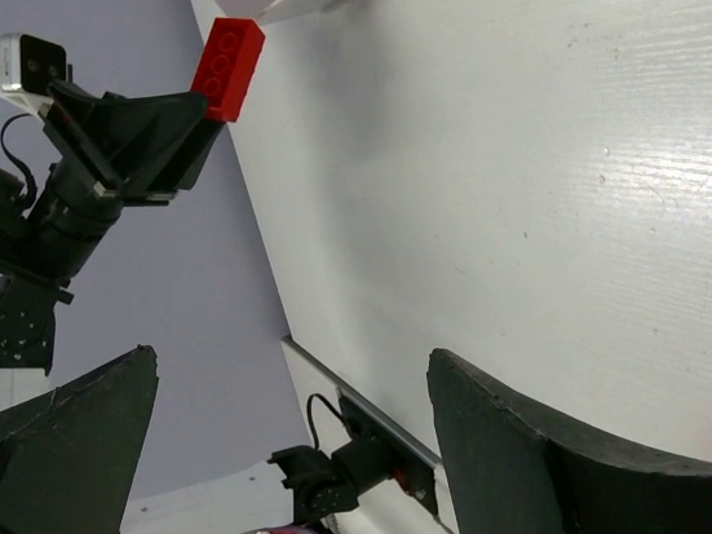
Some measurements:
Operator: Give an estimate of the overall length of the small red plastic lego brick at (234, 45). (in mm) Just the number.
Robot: 67
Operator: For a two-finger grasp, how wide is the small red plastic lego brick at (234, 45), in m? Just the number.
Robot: 0.04
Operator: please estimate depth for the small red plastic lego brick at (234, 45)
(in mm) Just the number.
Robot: 330
